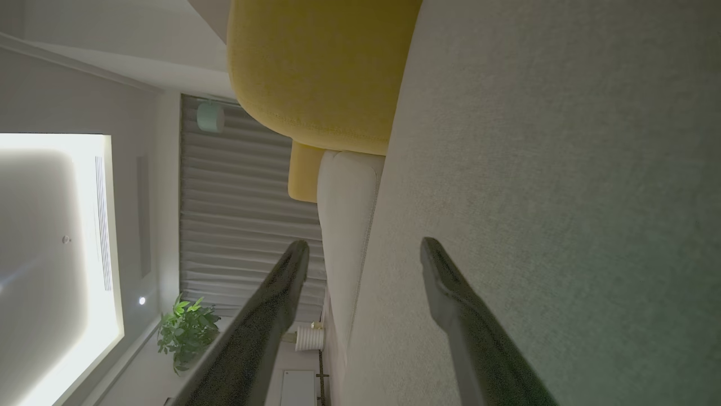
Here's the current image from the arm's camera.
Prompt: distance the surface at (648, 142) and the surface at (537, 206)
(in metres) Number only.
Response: 0.05

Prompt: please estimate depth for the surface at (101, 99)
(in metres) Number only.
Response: 2.46

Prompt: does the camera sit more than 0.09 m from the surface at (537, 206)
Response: Yes

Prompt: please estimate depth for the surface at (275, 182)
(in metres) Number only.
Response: 3.79

